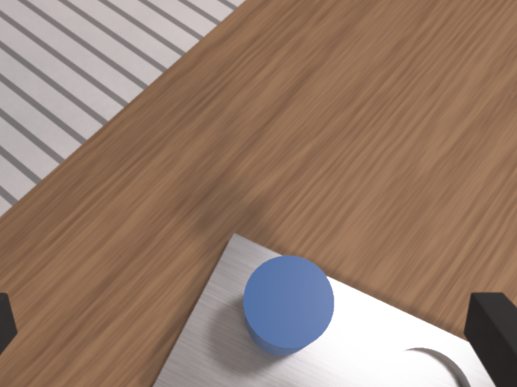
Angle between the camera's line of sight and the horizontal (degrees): 68
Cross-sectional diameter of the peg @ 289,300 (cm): 3
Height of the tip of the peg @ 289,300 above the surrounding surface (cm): 5
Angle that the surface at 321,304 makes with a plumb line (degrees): 90
